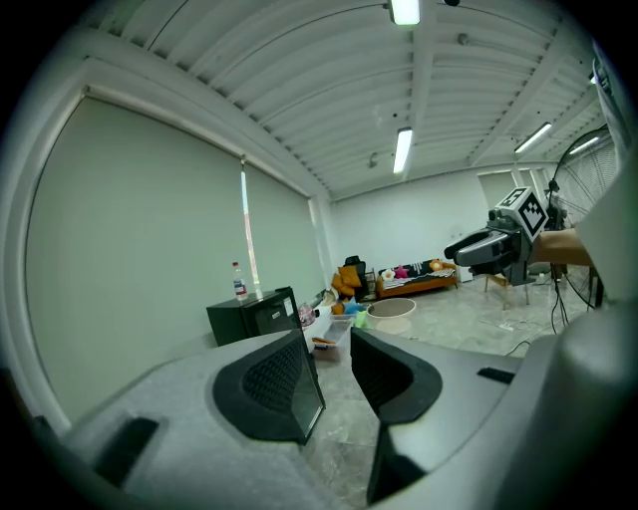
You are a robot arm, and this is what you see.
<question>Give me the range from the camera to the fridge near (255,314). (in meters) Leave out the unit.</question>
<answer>0.65</answer>
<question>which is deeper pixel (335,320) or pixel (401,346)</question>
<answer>pixel (335,320)</answer>
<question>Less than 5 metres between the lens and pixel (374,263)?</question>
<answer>yes</answer>
